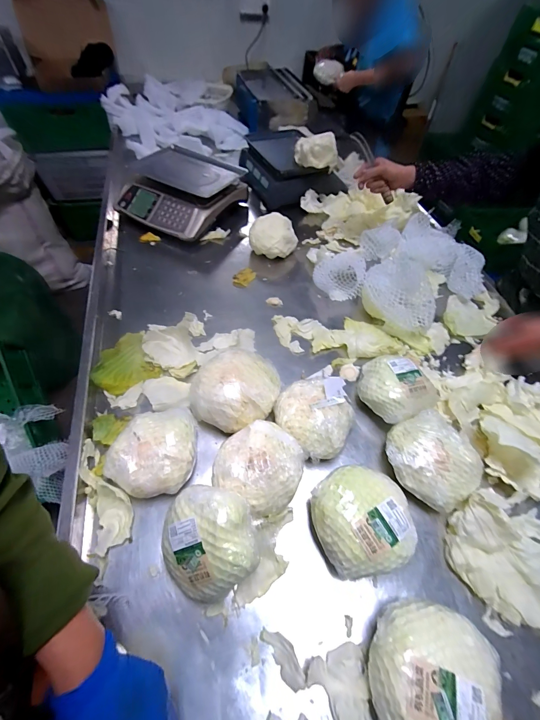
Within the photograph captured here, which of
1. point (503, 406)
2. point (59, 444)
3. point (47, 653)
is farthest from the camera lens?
point (59, 444)

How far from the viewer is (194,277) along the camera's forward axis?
912 millimetres

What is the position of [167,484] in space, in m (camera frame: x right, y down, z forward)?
(-0.172, 0.210, 0.524)

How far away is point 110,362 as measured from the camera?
27.03 inches

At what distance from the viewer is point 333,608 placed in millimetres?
492

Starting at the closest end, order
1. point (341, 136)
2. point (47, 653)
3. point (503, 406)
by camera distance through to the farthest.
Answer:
point (47, 653) → point (503, 406) → point (341, 136)

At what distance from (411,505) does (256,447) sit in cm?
32.5

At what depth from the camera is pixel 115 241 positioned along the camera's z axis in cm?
102.3

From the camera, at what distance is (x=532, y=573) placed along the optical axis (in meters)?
0.48

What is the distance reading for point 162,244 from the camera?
1.02 metres

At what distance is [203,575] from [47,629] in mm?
190

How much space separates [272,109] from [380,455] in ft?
5.13

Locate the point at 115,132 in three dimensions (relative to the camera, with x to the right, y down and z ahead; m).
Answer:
(-0.797, -1.168, 1.604)

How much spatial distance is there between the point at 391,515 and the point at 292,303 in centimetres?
57.5

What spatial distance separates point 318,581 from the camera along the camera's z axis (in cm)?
51.3

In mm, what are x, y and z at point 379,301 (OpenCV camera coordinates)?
(284, -151, 806)

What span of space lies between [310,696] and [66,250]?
7.557 ft

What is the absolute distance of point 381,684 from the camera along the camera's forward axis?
0.39 meters

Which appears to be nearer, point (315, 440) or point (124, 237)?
point (315, 440)

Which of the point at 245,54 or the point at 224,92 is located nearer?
the point at 224,92

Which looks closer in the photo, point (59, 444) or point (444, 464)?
point (444, 464)

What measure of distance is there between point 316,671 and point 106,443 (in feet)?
1.63

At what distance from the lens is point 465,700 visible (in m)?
0.37
